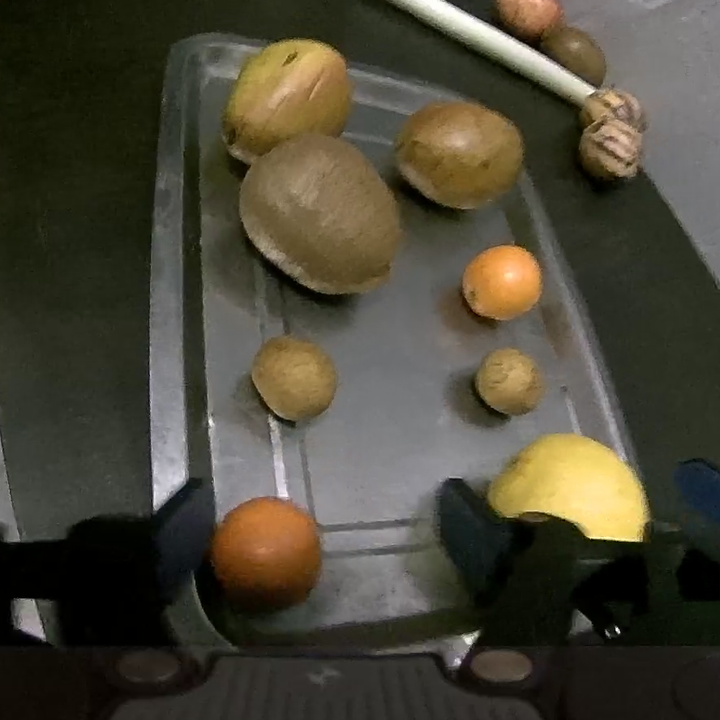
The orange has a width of 3 cm.
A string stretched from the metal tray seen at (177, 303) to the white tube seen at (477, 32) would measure 35 cm.
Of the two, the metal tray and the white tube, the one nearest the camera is the metal tray.
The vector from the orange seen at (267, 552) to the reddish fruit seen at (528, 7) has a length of 50 cm.
